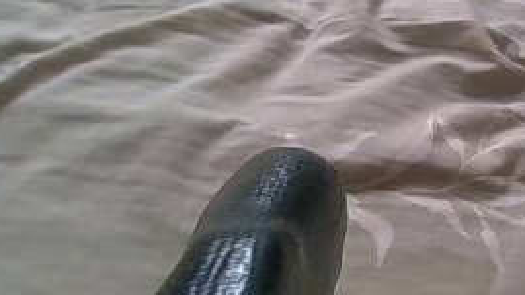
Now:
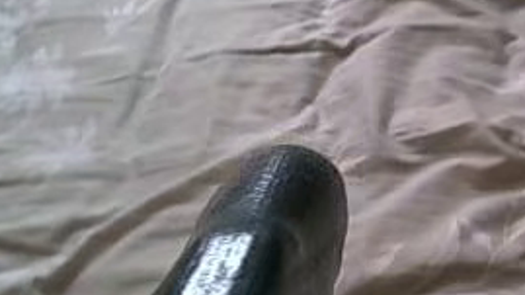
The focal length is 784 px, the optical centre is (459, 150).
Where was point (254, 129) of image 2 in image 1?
out of view
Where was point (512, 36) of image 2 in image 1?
out of view
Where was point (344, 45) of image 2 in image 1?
out of view
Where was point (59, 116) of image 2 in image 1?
out of view
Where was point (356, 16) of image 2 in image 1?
out of view
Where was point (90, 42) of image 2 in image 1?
out of view
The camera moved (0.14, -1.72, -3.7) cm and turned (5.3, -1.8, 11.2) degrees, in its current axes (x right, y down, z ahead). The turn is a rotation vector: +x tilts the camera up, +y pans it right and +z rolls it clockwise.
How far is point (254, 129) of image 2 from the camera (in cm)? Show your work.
Same point in image 1: out of view, so can't triangulate
Depth: about 56.4 cm
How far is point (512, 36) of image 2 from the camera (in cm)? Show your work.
Same point in image 1: out of view, so can't triangulate
Depth: about 63.4 cm
